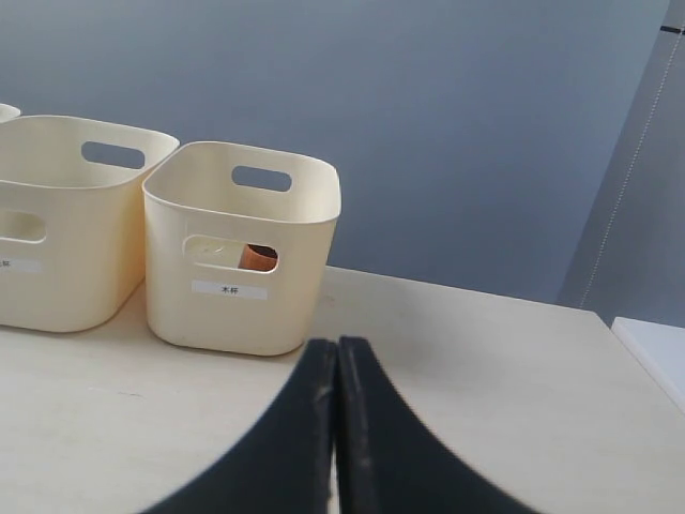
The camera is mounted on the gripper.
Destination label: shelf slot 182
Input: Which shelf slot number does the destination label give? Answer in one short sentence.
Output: The label gives shelf slot 182.
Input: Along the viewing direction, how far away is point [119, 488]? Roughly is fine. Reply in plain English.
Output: The distance between the lens and point [119, 488] is 13 inches.
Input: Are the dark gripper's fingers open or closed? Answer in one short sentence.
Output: The gripper is closed, with its fingers together.
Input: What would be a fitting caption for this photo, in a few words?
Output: Cream storage bins on a pale table
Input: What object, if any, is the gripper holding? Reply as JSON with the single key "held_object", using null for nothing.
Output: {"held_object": null}
